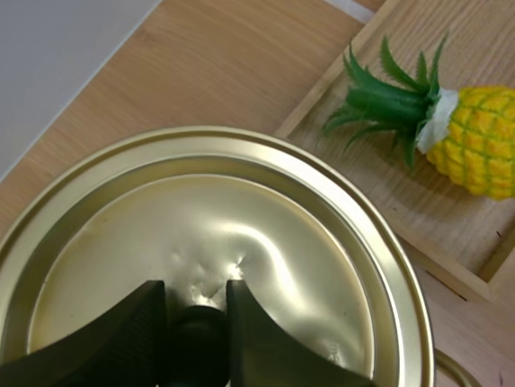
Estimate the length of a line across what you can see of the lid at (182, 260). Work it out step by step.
True span ≈ 16.1 cm
Edges: (3, 241), (418, 286)
Span in pixels = √((418 - 3)² + (286 - 241)²) = 417 px
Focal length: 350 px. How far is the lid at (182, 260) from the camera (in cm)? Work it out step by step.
Depth = focal length · true span / span in pixels = 350 · 16.1 / 417 = 13.5 cm
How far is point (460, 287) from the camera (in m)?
0.207
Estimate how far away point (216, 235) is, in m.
0.144
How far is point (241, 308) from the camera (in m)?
0.100
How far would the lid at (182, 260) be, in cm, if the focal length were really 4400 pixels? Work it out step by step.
Depth = focal length · true span / span in pixels = 4400 · 16.1 / 417 = 169.9 cm
